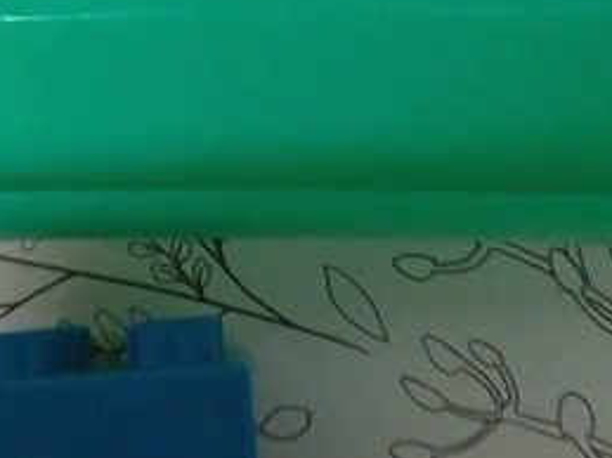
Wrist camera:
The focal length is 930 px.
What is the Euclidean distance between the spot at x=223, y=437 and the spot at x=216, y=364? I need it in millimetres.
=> 7 mm
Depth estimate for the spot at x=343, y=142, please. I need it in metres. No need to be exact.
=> 0.08 m
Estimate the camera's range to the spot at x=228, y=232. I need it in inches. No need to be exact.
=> 3 in
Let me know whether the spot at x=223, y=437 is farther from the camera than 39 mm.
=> Yes
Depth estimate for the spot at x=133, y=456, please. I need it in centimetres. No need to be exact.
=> 9 cm
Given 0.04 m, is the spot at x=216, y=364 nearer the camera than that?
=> No
